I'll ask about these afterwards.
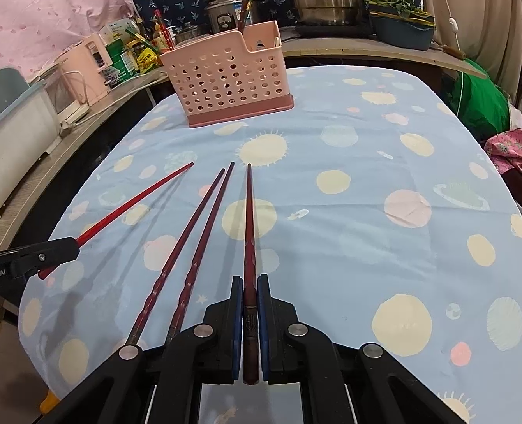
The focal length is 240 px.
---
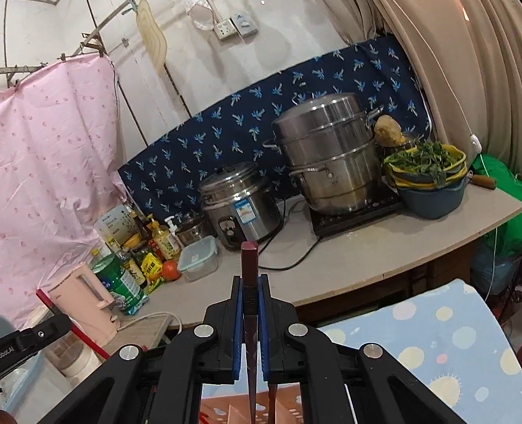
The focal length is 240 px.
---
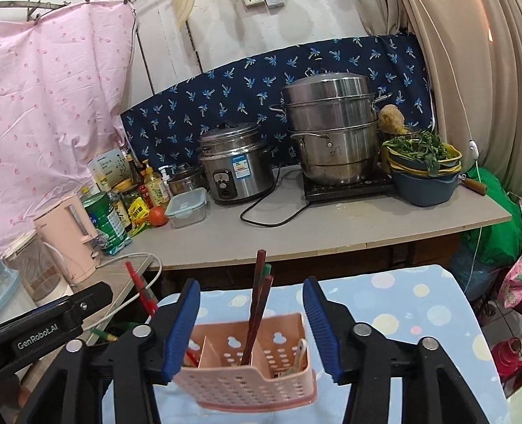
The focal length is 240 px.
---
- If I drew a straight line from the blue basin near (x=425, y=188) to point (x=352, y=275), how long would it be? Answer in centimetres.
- 32.7 centimeters
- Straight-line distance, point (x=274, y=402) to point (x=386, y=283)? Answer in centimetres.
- 30.6 centimeters
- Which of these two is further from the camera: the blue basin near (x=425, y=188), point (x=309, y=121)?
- point (x=309, y=121)
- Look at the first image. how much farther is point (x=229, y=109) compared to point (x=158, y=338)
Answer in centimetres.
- 20.2 centimeters
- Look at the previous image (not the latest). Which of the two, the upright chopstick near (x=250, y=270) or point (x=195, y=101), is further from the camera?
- point (x=195, y=101)
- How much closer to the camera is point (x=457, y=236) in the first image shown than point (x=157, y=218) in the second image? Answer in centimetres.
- 101.0 centimeters
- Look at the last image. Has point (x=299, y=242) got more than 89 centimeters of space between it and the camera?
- no
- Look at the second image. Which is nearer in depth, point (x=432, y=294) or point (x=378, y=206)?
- point (x=432, y=294)
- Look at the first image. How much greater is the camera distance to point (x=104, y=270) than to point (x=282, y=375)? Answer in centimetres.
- 16.5 centimeters
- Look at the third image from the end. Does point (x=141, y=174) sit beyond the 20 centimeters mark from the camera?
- yes
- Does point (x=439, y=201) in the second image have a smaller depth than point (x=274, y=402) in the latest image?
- no
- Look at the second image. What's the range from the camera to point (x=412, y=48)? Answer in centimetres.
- 61.3 centimeters
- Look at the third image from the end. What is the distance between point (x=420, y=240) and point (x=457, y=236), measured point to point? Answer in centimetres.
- 4.3 centimeters
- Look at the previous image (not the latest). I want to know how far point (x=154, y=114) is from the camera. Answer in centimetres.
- 106.2 centimeters
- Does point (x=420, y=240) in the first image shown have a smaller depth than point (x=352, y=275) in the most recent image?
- yes
